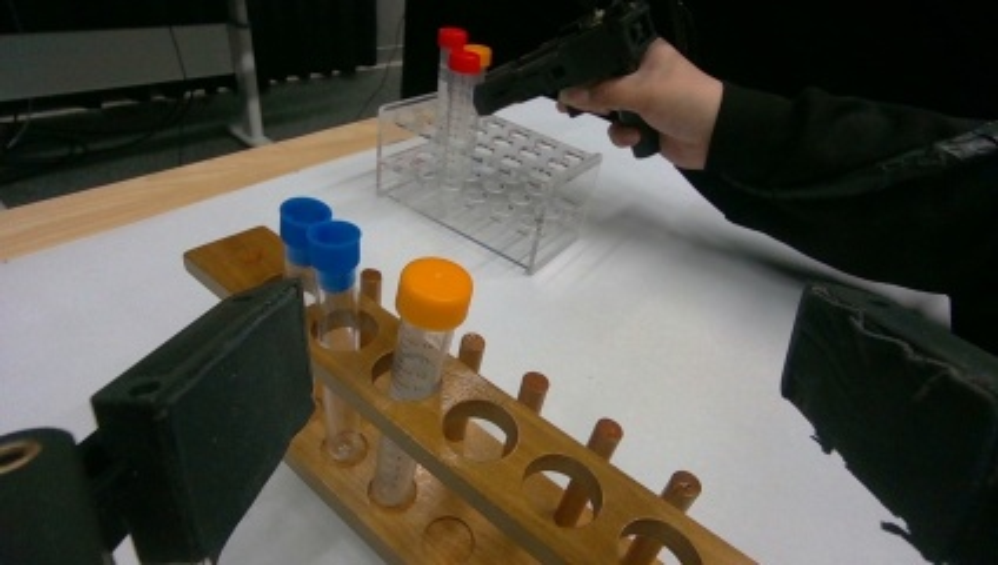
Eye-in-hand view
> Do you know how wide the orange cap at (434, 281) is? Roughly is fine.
2 cm.
